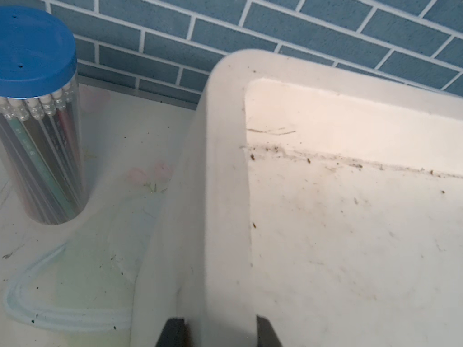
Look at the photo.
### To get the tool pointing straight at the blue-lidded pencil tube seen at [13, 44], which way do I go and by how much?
Left: 12.7 cm, then up: 5.7 cm.

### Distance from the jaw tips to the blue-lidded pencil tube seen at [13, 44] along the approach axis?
Approx. 13.6 cm.

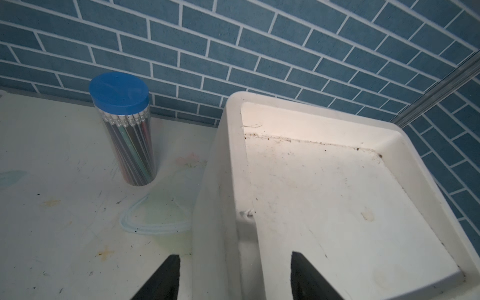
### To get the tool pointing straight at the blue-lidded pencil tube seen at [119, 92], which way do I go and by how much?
Left: 15.1 cm, then up: 6.4 cm.

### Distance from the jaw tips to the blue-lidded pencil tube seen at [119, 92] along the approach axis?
Approx. 17.2 cm.

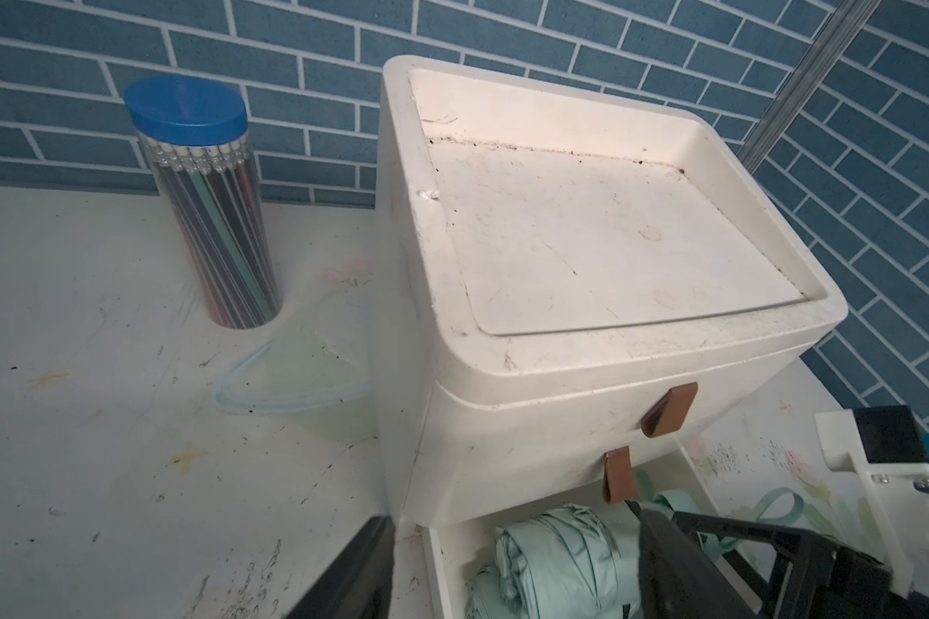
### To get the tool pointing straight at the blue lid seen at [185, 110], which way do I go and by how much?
Left: 22.5 cm, then up: 7.8 cm.

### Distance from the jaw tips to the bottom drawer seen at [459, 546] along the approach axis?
Approx. 13.5 cm.

